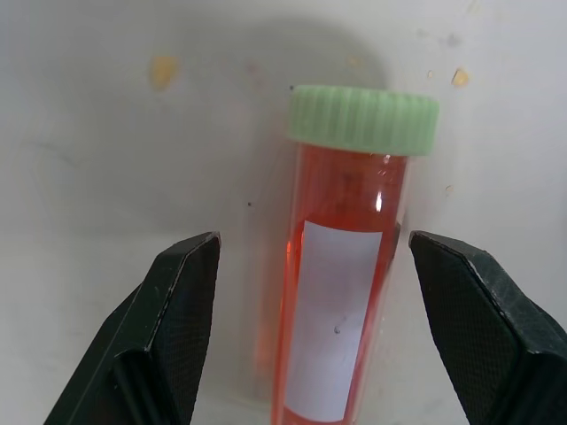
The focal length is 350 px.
Could you estimate how far point column 139, row 224 is from the camera?
Answer:
around 4.4 in
Estimate the camera's range to the red test tube located at column 342, row 292.
Answer:
around 3.7 in
Find the distance between point column 497, row 201 and the camera.
Answer:
around 4.2 in
depth of point column 439, row 189
Answer:
around 4.1 in
How far off is point column 561, row 172 from the red test tube located at column 342, row 292?
Answer:
around 3.0 in
